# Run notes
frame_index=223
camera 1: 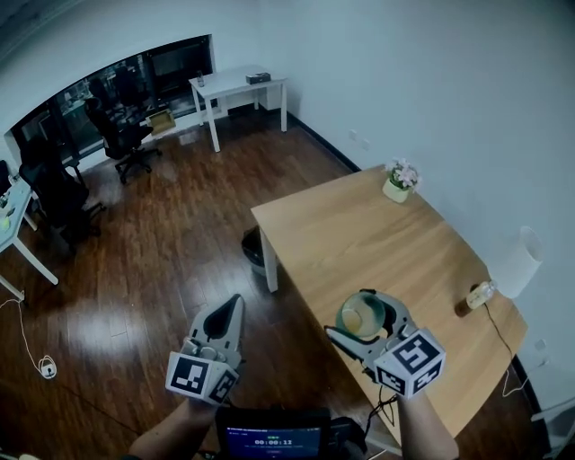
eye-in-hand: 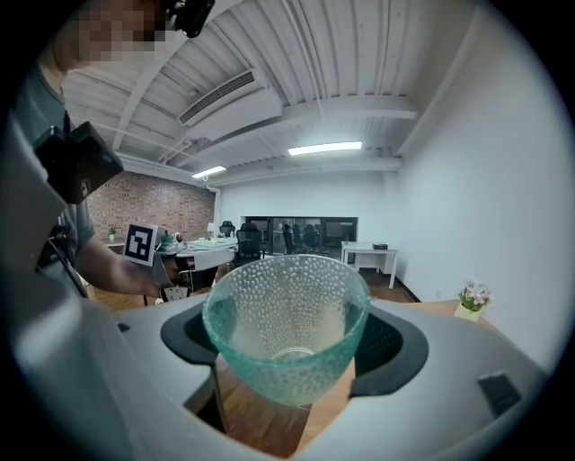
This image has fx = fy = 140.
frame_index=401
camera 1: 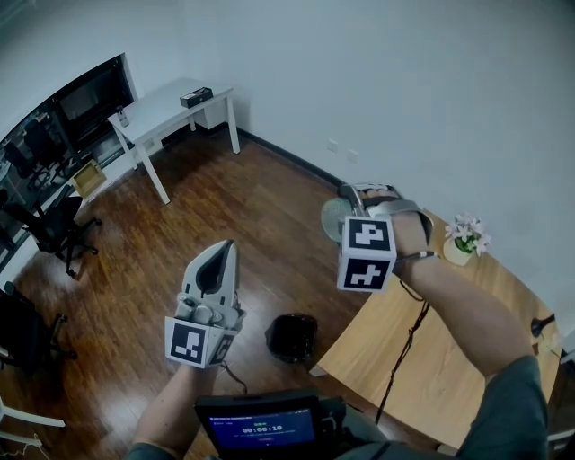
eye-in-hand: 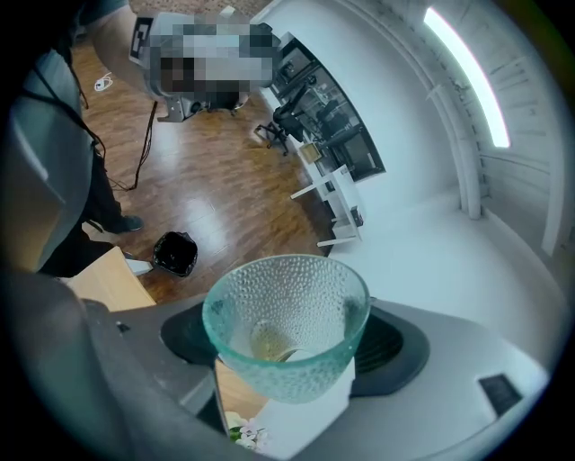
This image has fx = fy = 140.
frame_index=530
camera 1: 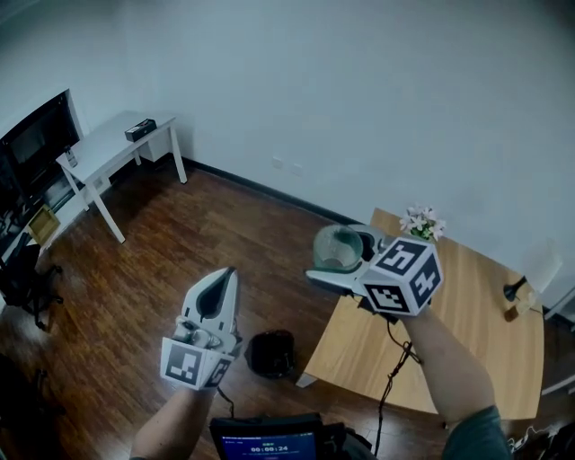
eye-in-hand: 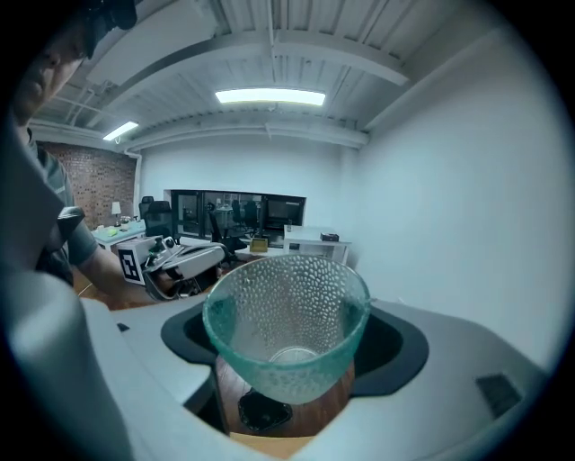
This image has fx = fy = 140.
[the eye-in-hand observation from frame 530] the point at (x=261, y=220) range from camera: 10ft
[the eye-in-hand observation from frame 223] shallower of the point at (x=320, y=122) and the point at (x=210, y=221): The point at (x=320, y=122)
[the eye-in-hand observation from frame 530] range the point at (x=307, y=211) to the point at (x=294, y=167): 3ft
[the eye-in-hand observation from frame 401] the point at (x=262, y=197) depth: 5ft
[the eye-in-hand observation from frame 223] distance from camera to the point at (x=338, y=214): 10ft
